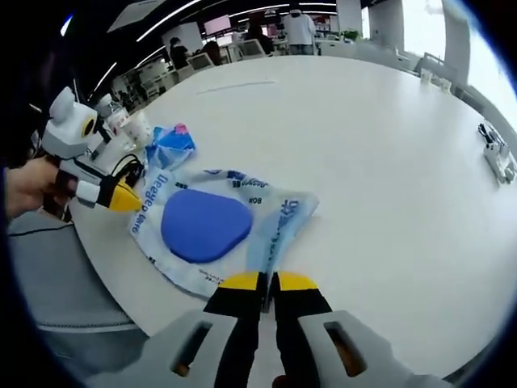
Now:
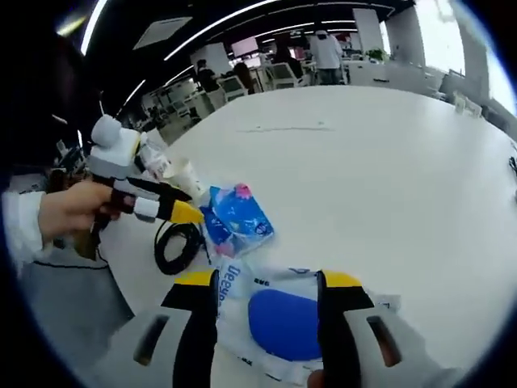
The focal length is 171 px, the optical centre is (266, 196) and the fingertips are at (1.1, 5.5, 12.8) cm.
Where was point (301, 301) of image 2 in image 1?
[214, 198]
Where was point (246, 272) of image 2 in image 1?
[171, 179]
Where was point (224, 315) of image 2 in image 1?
[148, 219]
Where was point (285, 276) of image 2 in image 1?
[201, 178]
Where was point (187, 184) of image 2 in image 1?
[137, 132]
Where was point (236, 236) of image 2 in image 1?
[168, 157]
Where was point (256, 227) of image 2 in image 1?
[183, 148]
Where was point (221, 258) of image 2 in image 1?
[154, 170]
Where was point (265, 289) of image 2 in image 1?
[182, 190]
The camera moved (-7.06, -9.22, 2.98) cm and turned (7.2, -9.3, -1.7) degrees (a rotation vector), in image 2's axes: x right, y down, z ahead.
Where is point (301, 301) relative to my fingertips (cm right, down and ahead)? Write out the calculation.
Match in image 1: (214, 198)
Lens distortion: too large to triangulate
Depth ≈ 15.5 cm
Right of the camera ≈ 3.8 cm
Down from the camera ≈ 11.1 cm
Offset = (right, down, depth) - fingertips = (3.8, 11.1, 15.5) - (1.1, 5.5, 12.8) = (2.7, 5.6, 2.7) cm
Between the fingers? no
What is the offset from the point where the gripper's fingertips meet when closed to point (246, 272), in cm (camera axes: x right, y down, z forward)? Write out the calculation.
Match in image 1: (171, 179)
Lens distortion: too large to triangulate
Depth ≈ 19.1 cm
Right of the camera ≈ -2.4 cm
Down from the camera ≈ 9.2 cm
Offset = (right, down, depth) - fingertips = (-2.4, 9.2, 19.1) - (1.1, 5.5, 12.8) = (-3.5, 3.7, 6.3) cm
Between the fingers? no
